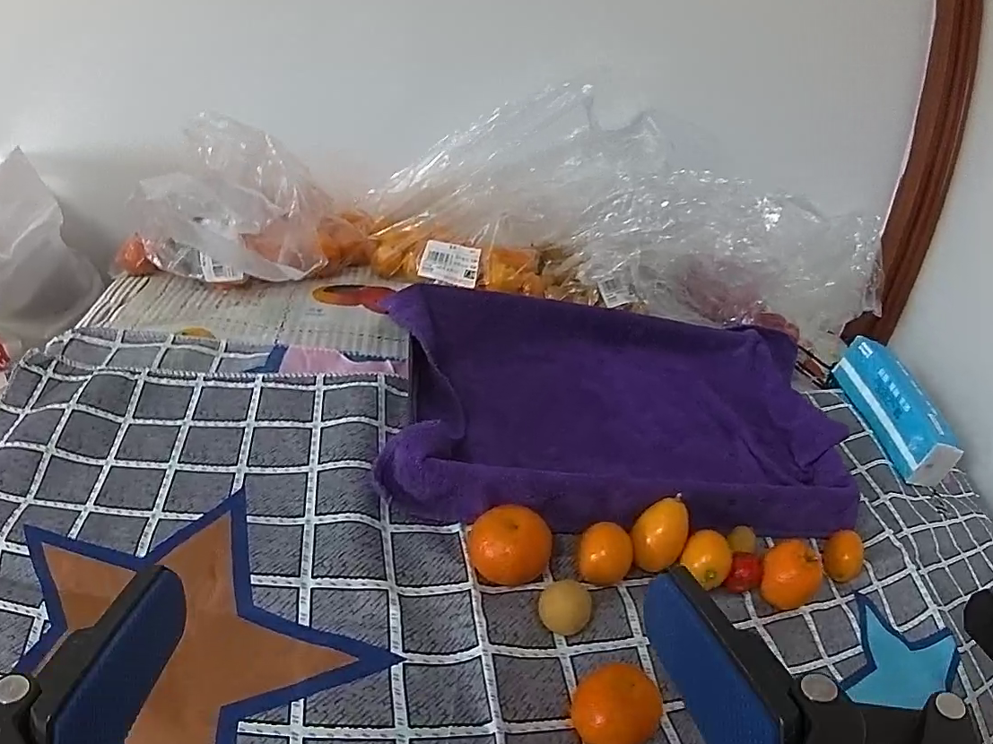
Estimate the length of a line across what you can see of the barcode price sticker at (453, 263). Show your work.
True size ≈ 5.7 cm
Edges: (419, 257), (479, 269)
Size in the image = √((479 - 419)² + (269 - 257)²) = 61 px
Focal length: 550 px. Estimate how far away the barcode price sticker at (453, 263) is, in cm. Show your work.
Depth = focal length × true size / size in the image = 550 × 5.7 / 61 = 51.4 cm
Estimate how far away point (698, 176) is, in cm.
41.1
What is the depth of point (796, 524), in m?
0.302
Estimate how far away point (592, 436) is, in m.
0.361
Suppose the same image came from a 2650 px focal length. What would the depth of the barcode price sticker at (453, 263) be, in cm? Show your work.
Depth = focal length × true size / size in the image = 2650 × 5.7 / 61 = 247.6 cm
